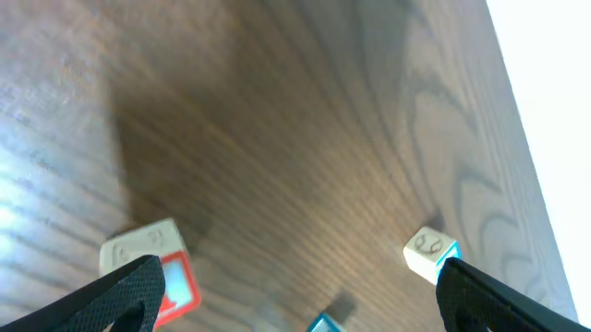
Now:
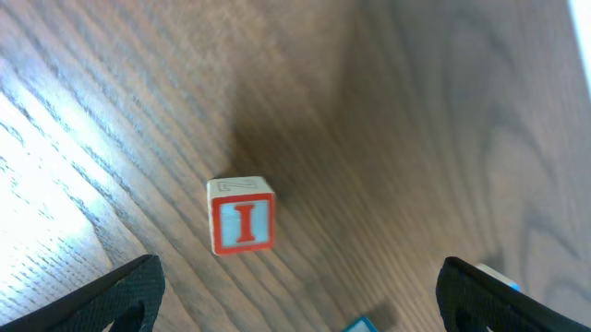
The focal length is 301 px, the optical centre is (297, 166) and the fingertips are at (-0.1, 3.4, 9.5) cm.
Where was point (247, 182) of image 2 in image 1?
[151, 237]
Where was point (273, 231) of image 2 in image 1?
[196, 287]
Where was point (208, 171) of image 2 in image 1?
[98, 232]
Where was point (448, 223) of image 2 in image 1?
[387, 200]
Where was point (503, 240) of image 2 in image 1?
[439, 199]
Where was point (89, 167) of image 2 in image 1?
out of view
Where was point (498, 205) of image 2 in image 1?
[430, 169]
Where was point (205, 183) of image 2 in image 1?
[98, 252]
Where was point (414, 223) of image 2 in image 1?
[354, 211]
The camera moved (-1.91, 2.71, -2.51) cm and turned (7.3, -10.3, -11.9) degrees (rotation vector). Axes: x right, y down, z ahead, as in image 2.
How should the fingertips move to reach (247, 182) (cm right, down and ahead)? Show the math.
In image 1: (151, 237)
Lens distortion: small
Without the rotation = (151, 237) rotated by (-7.3, 10.3, 11.9) degrees = (195, 247)
Shift in y = 247 - 182 = 65 px
Pixels from centre = 247 - 166 = 81 px
Depth = (focal length * move down - pixels from centre * move ahead) / shift = (301 * 2.71 - 81 * (-2.51)) / 65 = (815.71 - (-203.31)) / 65 = 1019.02 / 65 = 15.7 cm
Right of the camera = (x - centre x) * depth / focal length = (247 - 297) * 15.7 / 301 = -2.6 cm
Down from the camera = (y - centre y) * depth / focal length = (182 - 166) * 15.7 / 301 = 0.8 cm
From the fingertips = (right, down, depth) - fingertips = (-2.6, 0.8, 15.7) - (-0.1, 3.4, 9.5) = (-2.5, -2.6, 6.2) cm
If I closed now, would that point be between the fingertips? no
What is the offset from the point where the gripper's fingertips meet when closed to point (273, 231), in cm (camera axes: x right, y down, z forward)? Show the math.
In image 1: (196, 287)
Lens distortion: small
Without the rotation = (196, 287) rotated by (-7.3, 10.3, 11.9) degrees = (223, 308)
Shift in y = 308 - 231 = 77 px
Pixels from centre = 308 - 166 = 142 px
Depth = (focal length * move down - pixels from centre * move ahead) / shift = (301 * 2.71 - 142 * (-2.51)) / 77 = (815.71 - (-356.42)) / 77 = 1172.13 / 77 = 15.2 cm
Right of the camera = (x - centre x) * depth / focal length = (273 - 297) * 15.2 / 301 = -1.2 cm
Down from the camera = (y - centre y) * depth / focal length = (231 - 166) * 15.2 / 301 = 3.3 cm
From the fingertips = (right, down, depth) - fingertips = (-1.2, 3.3, 15.2) - (-0.1, 3.4, 9.5) = (-1.1, -0.1, 5.7) cm
If I closed now, would that point be between the fingertips? no
